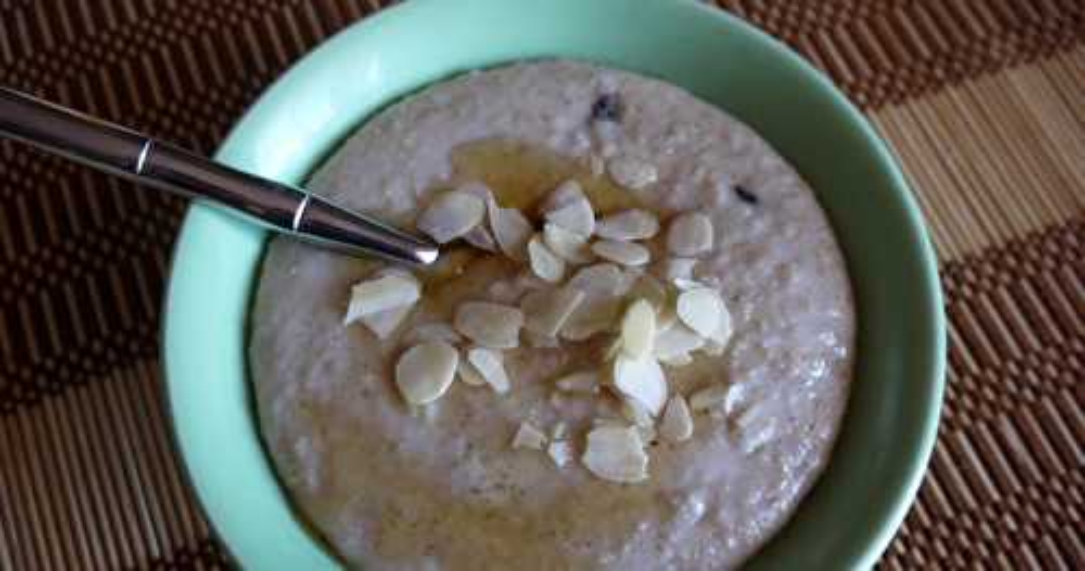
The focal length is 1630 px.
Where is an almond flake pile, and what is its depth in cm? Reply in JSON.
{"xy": [571, 311], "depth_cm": 32.5}
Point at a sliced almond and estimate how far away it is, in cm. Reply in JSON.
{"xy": [380, 296], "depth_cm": 33.1}
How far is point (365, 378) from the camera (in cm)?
32.9
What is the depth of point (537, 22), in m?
0.362
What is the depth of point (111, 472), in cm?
36.3
